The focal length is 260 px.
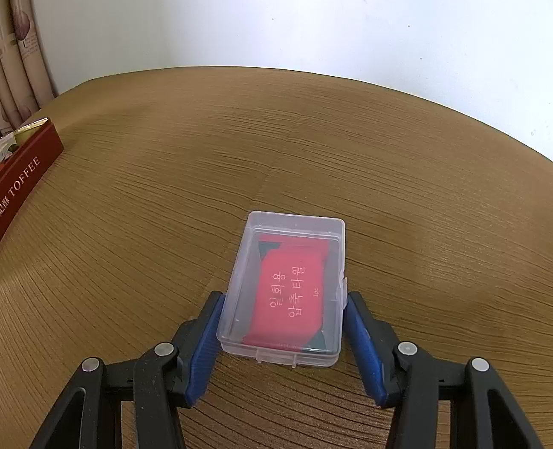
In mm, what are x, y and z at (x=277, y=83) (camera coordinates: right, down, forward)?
(0, -174, 290)

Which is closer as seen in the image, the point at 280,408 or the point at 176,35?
the point at 280,408

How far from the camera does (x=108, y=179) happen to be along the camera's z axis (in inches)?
7.48

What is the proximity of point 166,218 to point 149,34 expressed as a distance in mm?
463

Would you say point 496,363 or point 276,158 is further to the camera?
point 276,158

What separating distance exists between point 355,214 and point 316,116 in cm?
12.2

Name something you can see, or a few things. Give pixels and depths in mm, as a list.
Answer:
- wooden table [414, 197]: 155 mm
- red insert [287, 287]: 110 mm

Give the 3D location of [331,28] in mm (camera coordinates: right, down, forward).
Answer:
(68, -257, 267)

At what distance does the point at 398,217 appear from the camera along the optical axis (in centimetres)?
14.5

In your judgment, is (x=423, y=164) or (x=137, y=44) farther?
(x=137, y=44)

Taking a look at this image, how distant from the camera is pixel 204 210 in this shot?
15.9 cm

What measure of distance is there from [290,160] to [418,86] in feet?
0.758

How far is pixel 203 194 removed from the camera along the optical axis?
16.7 centimetres

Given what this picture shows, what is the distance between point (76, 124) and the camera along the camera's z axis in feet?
0.960

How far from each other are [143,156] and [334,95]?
20.6 centimetres

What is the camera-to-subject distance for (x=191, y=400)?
6.0cm

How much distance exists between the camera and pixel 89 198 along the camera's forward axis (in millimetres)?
177

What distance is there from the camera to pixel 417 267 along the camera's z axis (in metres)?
0.124
